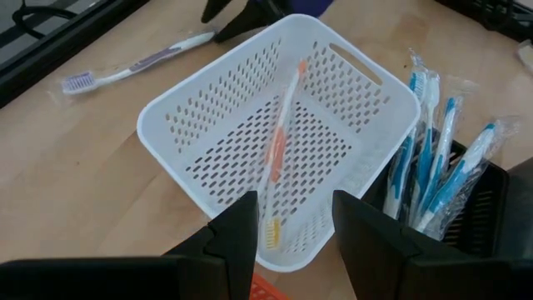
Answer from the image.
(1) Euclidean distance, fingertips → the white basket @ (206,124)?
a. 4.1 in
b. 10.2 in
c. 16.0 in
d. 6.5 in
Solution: d
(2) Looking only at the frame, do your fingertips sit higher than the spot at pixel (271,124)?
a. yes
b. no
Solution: b
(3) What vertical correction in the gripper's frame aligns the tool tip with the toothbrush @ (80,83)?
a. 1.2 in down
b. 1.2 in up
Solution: b
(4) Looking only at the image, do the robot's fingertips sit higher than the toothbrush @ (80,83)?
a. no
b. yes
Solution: a
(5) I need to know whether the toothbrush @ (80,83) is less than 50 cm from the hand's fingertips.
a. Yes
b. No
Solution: a
